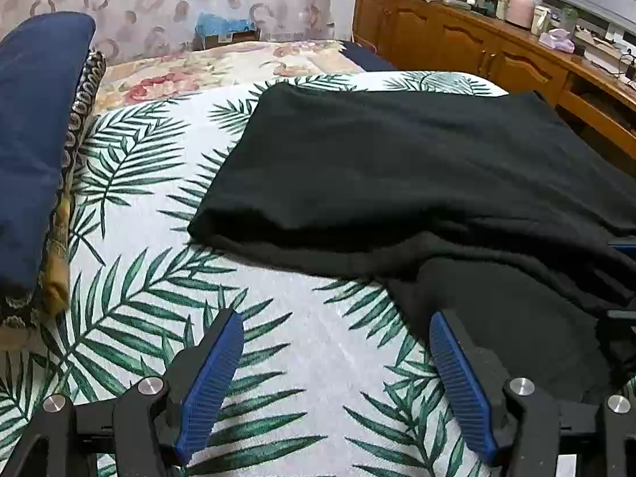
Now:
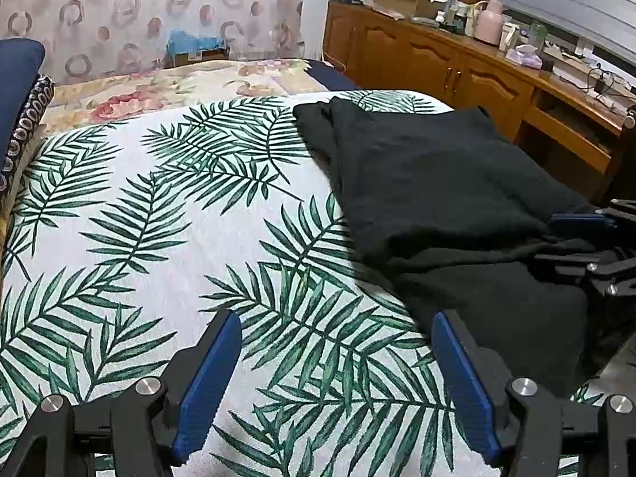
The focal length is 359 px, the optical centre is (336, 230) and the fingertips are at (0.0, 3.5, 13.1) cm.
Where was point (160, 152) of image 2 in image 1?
[233, 127]
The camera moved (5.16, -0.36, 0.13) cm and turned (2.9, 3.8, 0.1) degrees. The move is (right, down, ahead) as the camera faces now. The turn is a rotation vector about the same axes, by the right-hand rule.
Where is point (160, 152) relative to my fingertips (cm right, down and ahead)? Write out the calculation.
Same point in image 1: (233, 127)
Lens distortion: too large to triangulate
Estimated depth ≈ 30.0 cm
Right of the camera ≈ -16.4 cm
Down from the camera ≈ -7.2 cm
From the fingertips = (right, down, depth) − fingertips = (-16.4, -7.2, 30.0) − (0.0, 3.5, 13.1) = (-16.4, -10.7, 16.9) cm
Would the fingertips close on that exact spot? no
